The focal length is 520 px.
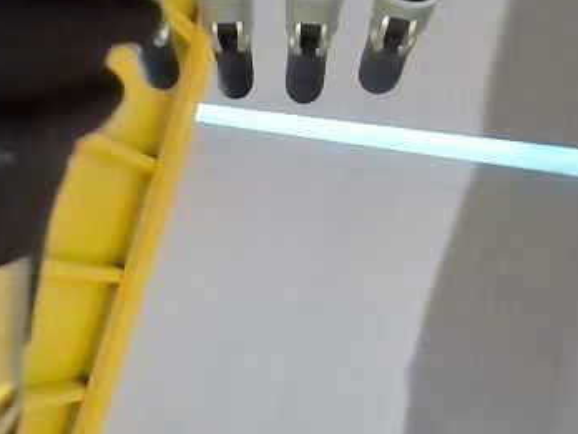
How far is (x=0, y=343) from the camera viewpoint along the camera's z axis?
0.219ft

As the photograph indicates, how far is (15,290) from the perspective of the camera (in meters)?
0.066

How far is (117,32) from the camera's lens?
6.5 centimetres

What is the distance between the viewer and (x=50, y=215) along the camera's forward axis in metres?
0.068

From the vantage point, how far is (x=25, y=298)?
0.229ft

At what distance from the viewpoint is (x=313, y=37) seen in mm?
174

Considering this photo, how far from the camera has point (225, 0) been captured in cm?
14.7

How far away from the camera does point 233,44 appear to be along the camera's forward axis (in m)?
0.172

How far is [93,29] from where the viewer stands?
0.059 m
